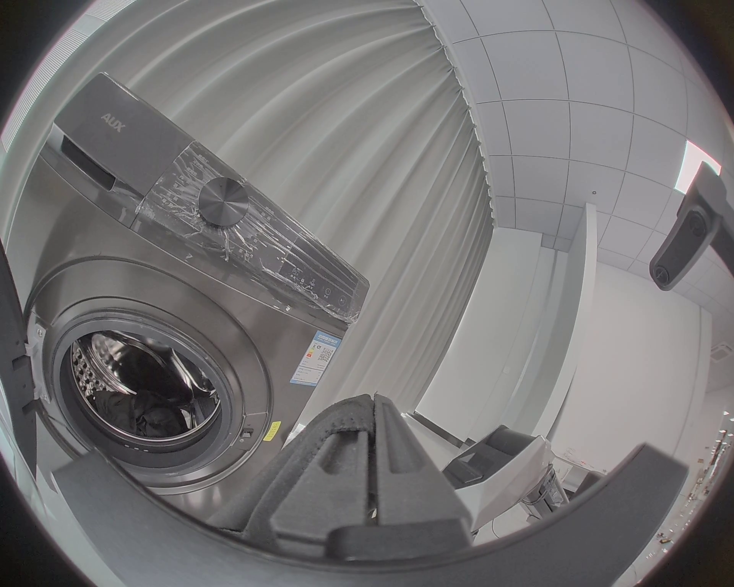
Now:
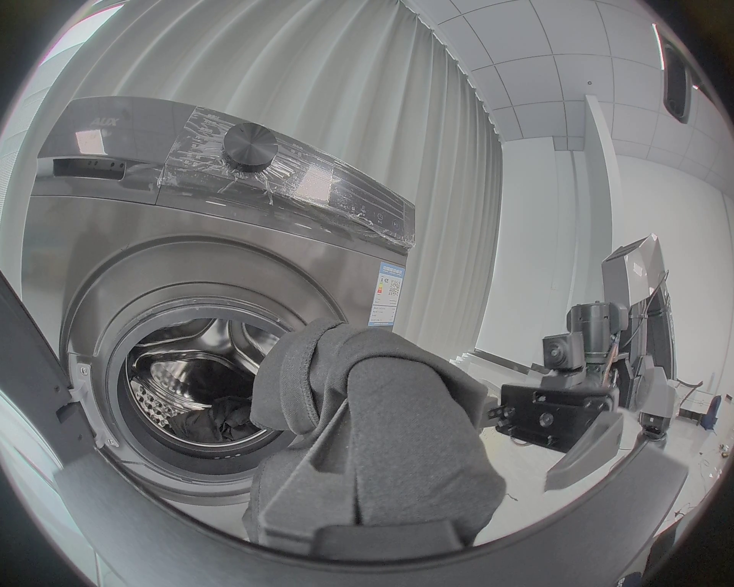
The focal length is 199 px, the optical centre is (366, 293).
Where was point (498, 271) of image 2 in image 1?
[455, 344]
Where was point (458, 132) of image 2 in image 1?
[455, 209]
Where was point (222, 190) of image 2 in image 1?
[187, 236]
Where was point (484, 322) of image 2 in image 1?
[430, 388]
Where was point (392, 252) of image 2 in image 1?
[330, 324]
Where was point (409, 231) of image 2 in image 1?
[354, 308]
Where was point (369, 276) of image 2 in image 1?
[302, 341]
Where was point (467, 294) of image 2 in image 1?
[418, 359]
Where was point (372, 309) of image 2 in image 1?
[297, 369]
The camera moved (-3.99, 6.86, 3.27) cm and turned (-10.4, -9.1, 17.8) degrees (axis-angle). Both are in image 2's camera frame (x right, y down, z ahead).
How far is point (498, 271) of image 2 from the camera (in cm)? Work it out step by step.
Match in image 1: (455, 344)
Lens distortion: too large to triangulate
Depth ≈ 211.3 cm
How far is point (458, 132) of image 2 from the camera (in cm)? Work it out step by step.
Match in image 1: (455, 209)
Lens distortion: too large to triangulate
Depth ≈ 114.4 cm
